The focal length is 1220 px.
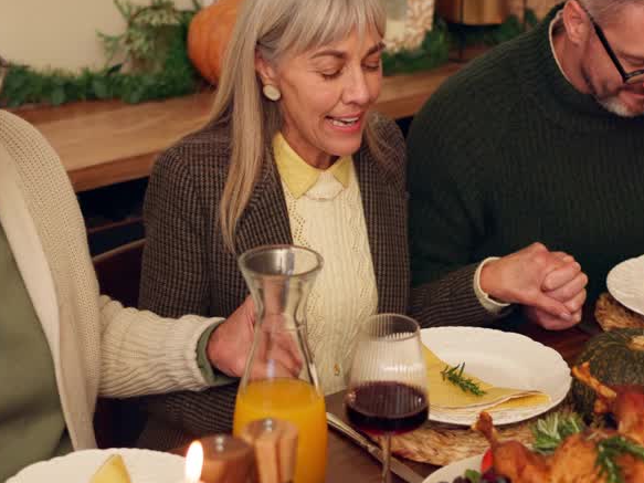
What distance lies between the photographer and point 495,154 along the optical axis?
2.45 m

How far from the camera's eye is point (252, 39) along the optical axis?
7.04ft

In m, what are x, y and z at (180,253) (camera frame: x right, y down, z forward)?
(-0.24, 0.02, 2.11)

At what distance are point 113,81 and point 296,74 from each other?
1192 millimetres

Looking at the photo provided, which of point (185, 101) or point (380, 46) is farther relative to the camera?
point (185, 101)

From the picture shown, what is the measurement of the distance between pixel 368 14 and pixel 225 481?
1.13 meters

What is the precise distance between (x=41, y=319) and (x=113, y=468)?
43cm

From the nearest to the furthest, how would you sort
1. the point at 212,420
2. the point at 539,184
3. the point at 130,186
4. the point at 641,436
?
the point at 641,436
the point at 212,420
the point at 539,184
the point at 130,186

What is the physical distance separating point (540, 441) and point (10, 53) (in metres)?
2.09

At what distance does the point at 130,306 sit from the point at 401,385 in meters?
0.99

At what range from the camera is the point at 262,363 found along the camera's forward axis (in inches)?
57.9

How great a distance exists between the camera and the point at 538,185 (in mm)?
2465

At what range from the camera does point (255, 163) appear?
2.16 meters

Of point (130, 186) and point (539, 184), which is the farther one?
point (130, 186)

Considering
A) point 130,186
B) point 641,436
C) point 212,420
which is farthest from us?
point 130,186

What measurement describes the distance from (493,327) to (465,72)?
642 millimetres

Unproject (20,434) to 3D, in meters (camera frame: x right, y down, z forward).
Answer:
(-0.45, 0.29, 1.82)

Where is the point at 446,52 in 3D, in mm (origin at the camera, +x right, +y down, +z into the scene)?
(362, -547, 3560)

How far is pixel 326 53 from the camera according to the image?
6.93 feet

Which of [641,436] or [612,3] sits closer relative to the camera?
[641,436]

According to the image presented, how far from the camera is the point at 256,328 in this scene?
57.3 inches

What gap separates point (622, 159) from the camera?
249 centimetres

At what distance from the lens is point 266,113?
2213 mm
